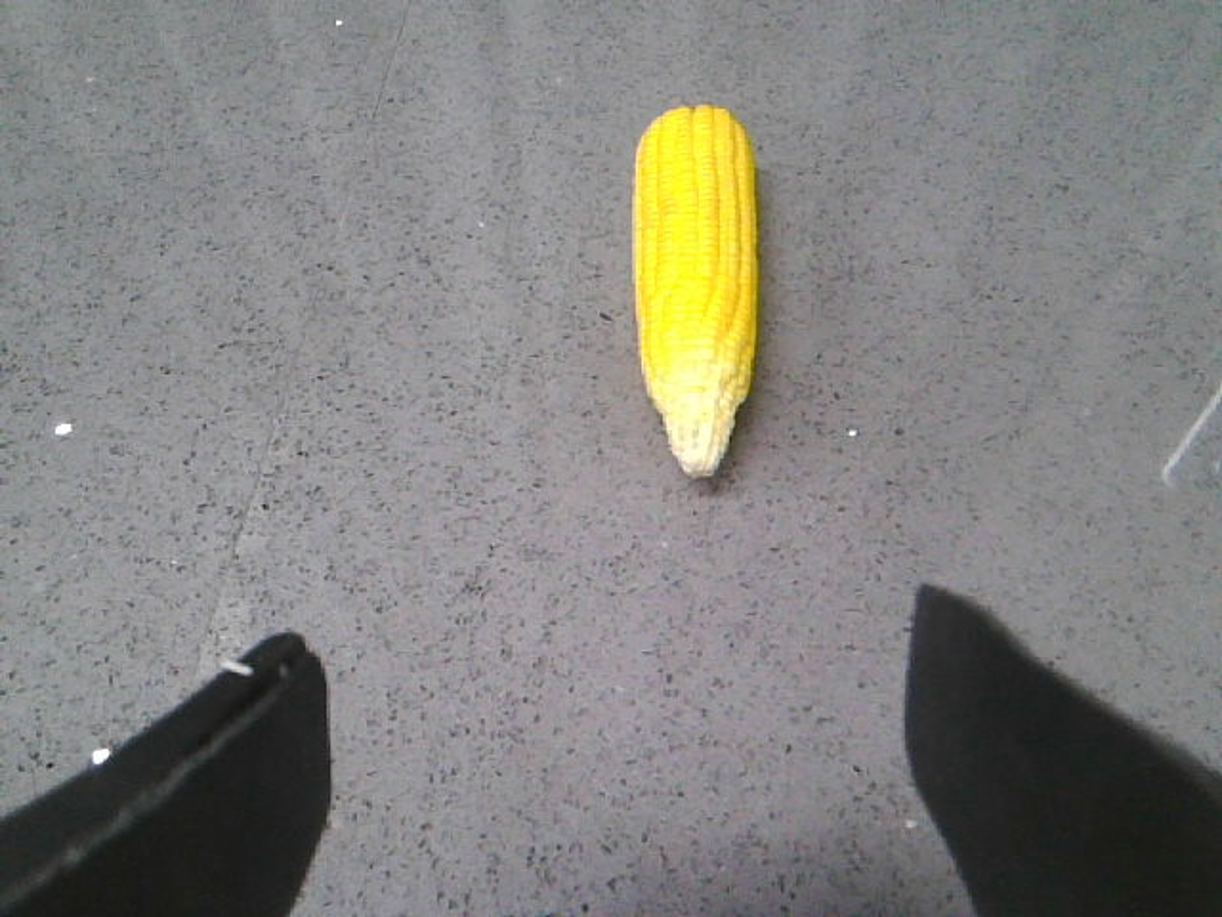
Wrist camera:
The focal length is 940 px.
Tell me if the corn would slide into a 24 mm opening without touching the sides. -> No
What depth would a depth sensor at the camera report for the corn? -> I'd estimate 345 mm.
